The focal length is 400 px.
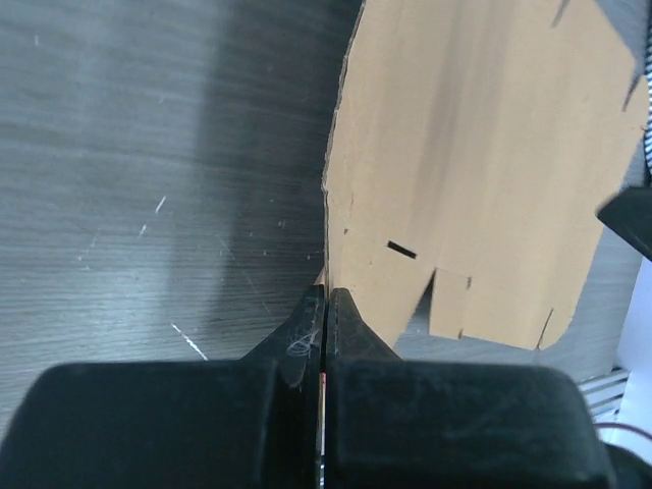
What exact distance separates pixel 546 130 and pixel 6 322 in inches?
18.21

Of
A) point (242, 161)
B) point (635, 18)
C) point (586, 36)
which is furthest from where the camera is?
point (635, 18)

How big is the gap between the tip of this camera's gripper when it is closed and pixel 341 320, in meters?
0.044

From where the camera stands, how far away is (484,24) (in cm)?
32.6

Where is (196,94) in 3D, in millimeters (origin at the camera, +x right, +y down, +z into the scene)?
(-74, -87, 227)

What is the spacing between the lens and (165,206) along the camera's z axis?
23.1 centimetres

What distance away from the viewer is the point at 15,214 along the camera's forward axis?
195 millimetres

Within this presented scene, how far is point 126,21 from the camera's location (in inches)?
7.97

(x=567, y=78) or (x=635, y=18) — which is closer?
(x=567, y=78)

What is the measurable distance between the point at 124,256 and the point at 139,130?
0.070 metres

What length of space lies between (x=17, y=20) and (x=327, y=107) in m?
0.169

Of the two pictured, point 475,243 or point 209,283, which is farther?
point 475,243

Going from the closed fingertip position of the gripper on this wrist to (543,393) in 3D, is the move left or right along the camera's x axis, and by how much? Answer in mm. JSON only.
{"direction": "right", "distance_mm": 20}

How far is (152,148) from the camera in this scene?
0.221 m

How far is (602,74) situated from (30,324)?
0.557m

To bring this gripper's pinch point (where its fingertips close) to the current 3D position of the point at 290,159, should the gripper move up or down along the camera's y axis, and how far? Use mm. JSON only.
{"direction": "up", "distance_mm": 75}

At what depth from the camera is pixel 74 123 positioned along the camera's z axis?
200 mm

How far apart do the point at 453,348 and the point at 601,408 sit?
428mm

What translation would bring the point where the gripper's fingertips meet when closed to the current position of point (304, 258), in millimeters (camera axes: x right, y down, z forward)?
(-14, -8, 139)

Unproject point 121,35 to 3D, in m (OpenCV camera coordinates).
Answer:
(-0.105, -0.108, 0.203)

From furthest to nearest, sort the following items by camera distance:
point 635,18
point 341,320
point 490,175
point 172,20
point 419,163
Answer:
1. point 635,18
2. point 490,175
3. point 419,163
4. point 172,20
5. point 341,320

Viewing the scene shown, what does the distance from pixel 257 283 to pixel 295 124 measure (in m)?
0.109

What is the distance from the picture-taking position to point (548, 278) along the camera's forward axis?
0.467m

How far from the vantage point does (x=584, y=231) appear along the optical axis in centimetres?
48.6

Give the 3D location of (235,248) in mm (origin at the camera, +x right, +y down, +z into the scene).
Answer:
(-59, 1, 259)

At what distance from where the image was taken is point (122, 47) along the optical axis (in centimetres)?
20.4

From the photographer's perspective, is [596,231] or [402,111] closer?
[402,111]
